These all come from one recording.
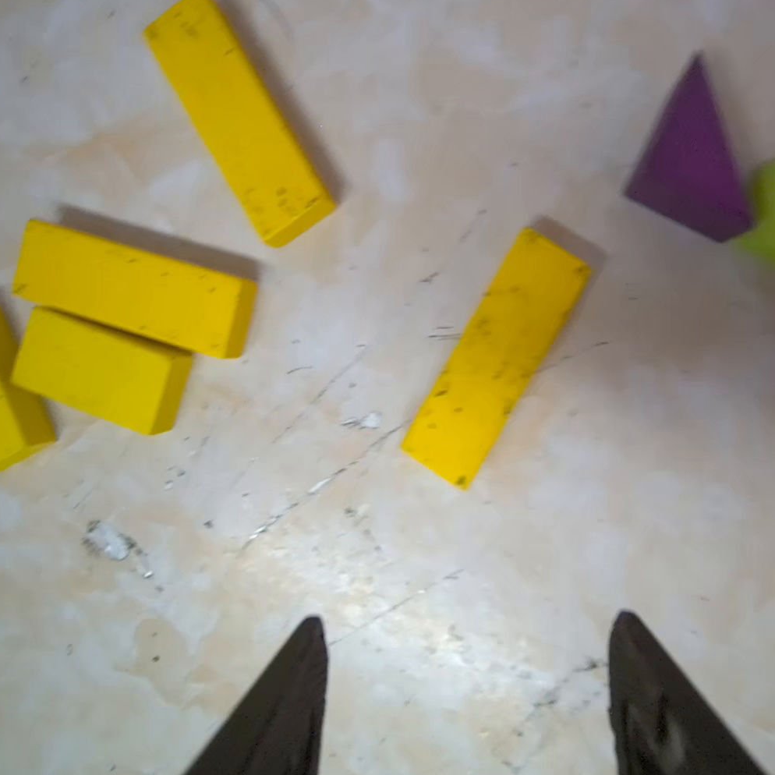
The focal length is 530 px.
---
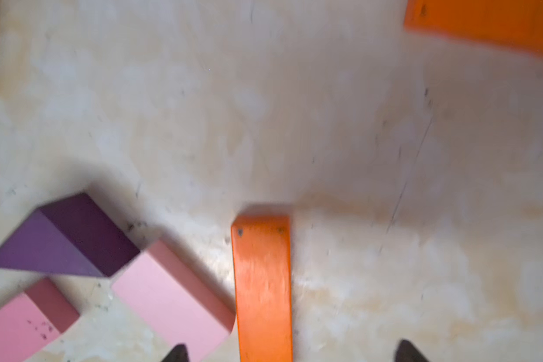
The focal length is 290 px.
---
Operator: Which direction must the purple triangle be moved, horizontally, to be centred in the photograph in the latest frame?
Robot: right
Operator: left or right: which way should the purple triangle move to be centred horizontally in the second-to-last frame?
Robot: left
